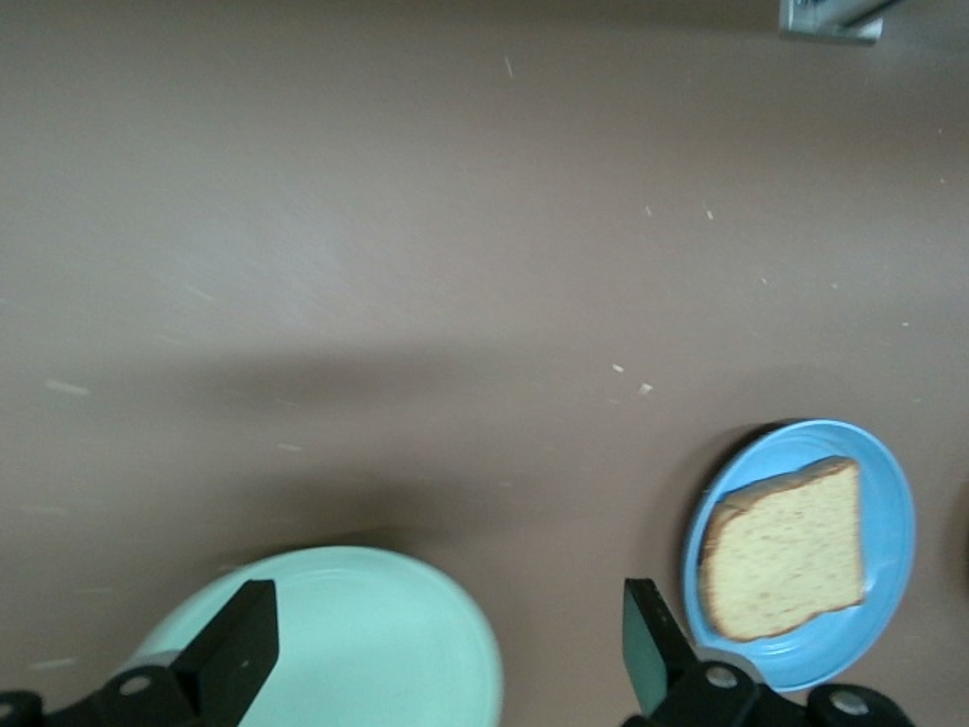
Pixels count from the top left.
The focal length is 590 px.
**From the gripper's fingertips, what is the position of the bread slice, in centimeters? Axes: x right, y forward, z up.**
(20.7, 22.8, -5.3)

